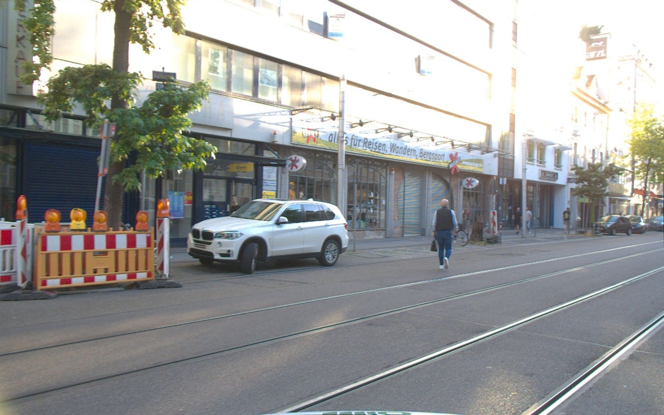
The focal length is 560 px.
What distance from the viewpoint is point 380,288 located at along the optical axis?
1141cm

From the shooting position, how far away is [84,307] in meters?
9.09

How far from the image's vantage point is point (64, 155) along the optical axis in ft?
50.2

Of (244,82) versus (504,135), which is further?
(504,135)

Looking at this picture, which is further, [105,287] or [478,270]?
[478,270]

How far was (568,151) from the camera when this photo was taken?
46.9 m

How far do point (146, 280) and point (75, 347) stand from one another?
4.43m

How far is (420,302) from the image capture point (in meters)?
9.67

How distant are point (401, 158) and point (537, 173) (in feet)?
63.8

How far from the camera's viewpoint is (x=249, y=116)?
1977 cm

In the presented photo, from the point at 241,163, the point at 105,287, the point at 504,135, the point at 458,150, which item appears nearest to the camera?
the point at 105,287

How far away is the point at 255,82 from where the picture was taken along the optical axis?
66.4 feet

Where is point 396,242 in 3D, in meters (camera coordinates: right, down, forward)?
(2.82, 1.73, 26.61)

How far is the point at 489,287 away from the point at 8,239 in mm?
9225

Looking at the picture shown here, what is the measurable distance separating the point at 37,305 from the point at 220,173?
43.0ft

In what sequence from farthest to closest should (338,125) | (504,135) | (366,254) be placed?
1. (504,135)
2. (338,125)
3. (366,254)

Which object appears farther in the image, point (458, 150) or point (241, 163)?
point (458, 150)

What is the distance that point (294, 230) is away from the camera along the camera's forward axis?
14.5 m

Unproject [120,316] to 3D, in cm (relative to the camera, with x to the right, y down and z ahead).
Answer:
(-318, 158, 820)

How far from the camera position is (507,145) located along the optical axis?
39.7m

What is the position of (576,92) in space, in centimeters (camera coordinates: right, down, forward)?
(2052, -917, 4796)

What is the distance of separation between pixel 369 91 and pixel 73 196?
559 inches

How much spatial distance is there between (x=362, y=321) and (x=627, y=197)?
66.1 metres
